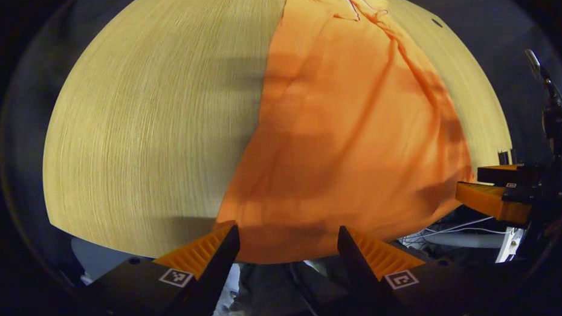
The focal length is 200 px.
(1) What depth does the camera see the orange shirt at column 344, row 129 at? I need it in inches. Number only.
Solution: 7.5
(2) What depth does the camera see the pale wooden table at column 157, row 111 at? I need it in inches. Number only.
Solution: 6.5
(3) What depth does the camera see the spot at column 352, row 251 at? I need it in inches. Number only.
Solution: 4.3
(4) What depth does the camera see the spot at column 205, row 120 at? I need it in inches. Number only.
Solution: 6.7
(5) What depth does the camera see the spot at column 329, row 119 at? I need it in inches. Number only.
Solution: 7.4
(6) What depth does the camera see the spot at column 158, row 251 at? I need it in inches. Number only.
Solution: 5.5
